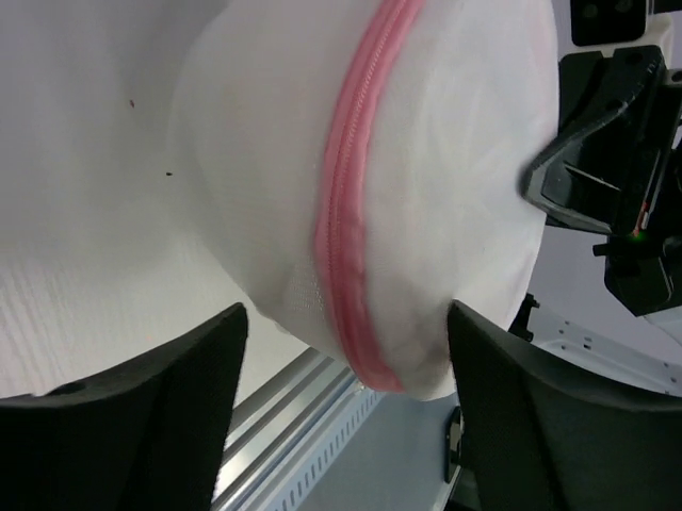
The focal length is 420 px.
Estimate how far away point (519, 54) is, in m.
0.161
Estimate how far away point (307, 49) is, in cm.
12.9
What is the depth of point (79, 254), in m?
0.194
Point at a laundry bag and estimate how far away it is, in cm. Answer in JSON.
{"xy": [354, 138], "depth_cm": 12.0}
